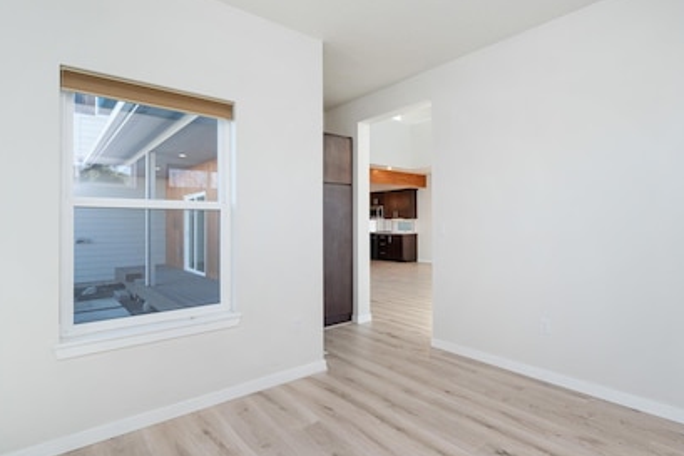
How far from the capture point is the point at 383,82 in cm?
415

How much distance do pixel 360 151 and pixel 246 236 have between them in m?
2.31

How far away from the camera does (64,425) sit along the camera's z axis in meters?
2.34

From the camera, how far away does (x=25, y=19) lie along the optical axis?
7.63 feet

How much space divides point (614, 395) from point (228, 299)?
9.12 ft

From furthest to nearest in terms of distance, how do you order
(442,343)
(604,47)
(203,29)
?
(442,343)
(203,29)
(604,47)

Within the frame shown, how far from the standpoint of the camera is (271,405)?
2.68 metres

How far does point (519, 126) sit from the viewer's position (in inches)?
114

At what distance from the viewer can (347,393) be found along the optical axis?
2746mm

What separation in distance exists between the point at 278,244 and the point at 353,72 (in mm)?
1990

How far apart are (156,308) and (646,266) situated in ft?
10.5

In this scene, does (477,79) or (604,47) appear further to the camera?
(477,79)

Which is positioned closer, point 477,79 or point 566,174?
point 566,174

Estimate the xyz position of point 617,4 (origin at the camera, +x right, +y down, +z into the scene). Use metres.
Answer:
(1.82, -1.48, 2.24)

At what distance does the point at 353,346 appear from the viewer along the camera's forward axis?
3.81 metres

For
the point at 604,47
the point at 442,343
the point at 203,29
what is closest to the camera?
the point at 604,47

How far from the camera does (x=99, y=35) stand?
8.14 ft

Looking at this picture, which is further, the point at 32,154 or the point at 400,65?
the point at 400,65

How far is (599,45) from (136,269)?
133 inches

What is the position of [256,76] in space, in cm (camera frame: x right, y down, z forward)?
(-55, -109, 299)

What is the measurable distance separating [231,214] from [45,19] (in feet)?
4.43

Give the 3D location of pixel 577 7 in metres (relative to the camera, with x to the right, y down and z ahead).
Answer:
(1.66, -1.54, 2.44)

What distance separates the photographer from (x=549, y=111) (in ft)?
8.74
